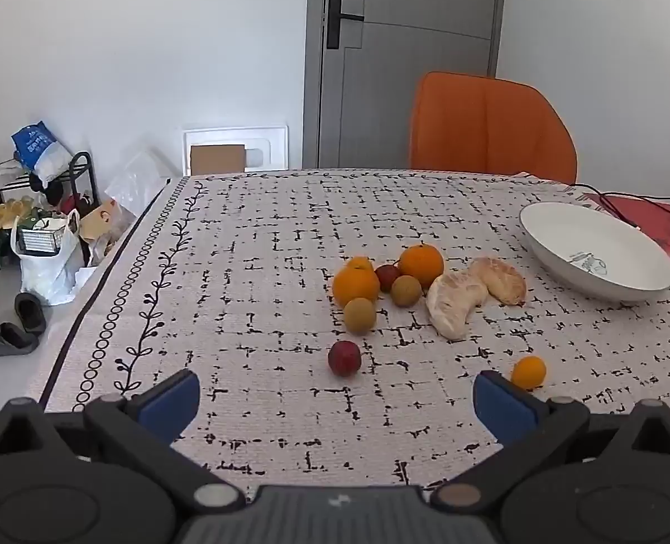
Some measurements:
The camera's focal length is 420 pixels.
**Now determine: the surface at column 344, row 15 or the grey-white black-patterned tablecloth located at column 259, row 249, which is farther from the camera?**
surface at column 344, row 15

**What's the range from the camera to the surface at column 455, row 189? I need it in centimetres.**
59.4

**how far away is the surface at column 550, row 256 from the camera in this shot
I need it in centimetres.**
37.5

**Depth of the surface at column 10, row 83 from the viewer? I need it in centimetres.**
137.5

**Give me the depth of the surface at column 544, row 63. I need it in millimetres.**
1348

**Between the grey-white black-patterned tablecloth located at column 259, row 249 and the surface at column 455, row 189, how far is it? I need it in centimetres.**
32.6

